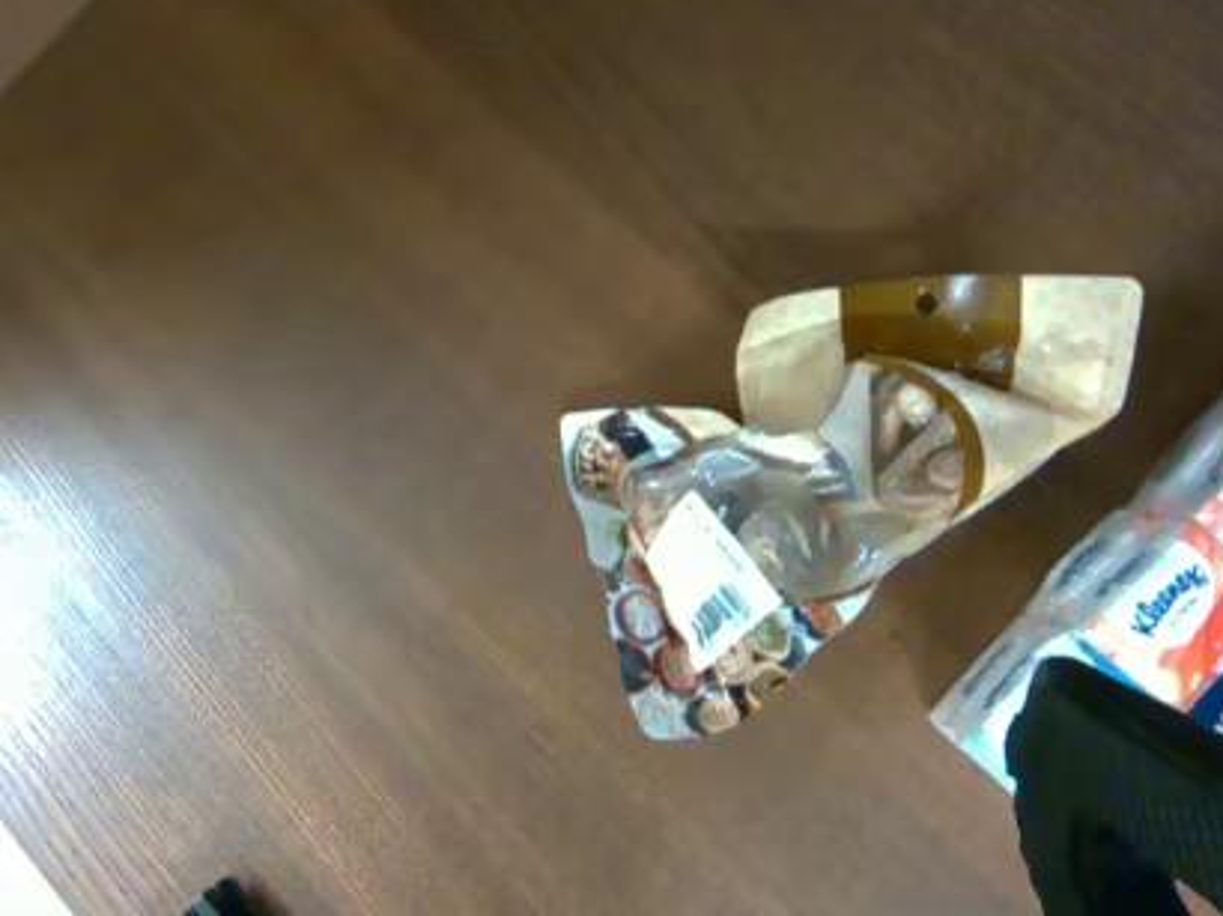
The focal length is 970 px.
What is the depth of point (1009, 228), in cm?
40.2
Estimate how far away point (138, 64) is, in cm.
48.0
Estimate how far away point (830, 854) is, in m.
0.368
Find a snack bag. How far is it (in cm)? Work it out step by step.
Position in the image: (926, 389)
Edge pixels: (606, 595), (1137, 296)
Span in the image = sqrt((1137 - 606)^2 + (595 - 296)^2) = 609 px
True span: about 20.5 cm
Depth = focal length * true span / span in the image = 970 * 20.5 / 609 = 32.7 cm
